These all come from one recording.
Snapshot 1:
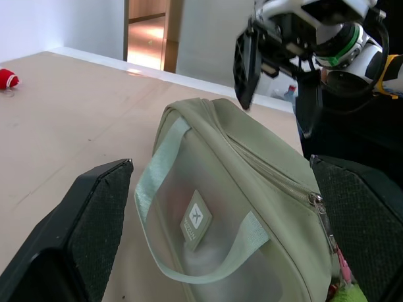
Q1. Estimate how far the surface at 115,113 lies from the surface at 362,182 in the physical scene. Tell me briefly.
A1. approx 52.5 cm

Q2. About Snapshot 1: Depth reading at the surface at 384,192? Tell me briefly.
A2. About 6.7 cm.

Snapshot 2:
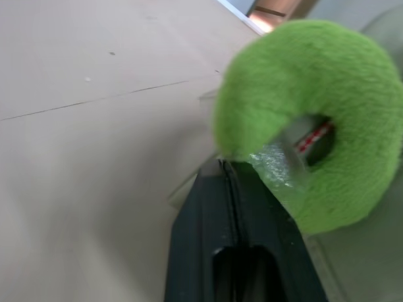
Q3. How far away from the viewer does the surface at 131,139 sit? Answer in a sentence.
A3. The surface at 131,139 sits about 19.7 cm away.

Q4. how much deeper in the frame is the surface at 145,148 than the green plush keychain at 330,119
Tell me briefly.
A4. About 10.6 cm further away.

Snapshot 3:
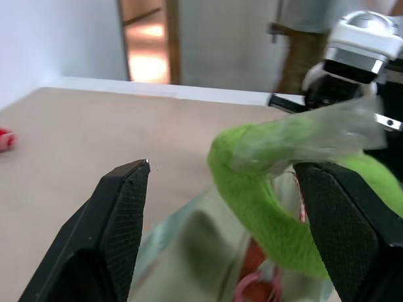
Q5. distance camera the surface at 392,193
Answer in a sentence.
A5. It's 10.6 cm away.

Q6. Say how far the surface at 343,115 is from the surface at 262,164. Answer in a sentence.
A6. It's about 3.4 cm.

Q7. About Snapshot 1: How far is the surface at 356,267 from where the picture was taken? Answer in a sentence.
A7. It's roughly 7.3 cm from the lens.

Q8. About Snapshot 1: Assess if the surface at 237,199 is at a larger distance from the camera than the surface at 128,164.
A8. Yes.

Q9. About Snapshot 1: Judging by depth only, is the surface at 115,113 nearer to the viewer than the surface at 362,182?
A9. No.

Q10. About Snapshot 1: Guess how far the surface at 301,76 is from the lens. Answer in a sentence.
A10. The surface at 301,76 sits about 31.6 cm away.

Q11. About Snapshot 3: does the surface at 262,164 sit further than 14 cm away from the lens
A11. No.

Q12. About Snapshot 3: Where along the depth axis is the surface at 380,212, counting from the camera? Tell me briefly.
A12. About 6.2 cm from the camera.

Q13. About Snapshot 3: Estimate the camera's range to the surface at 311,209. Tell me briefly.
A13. 8.7 cm, roughly.

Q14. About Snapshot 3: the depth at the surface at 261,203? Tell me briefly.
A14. About 12.1 cm from the camera.

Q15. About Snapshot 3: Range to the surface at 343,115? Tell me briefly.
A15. 9.3 cm from the camera.

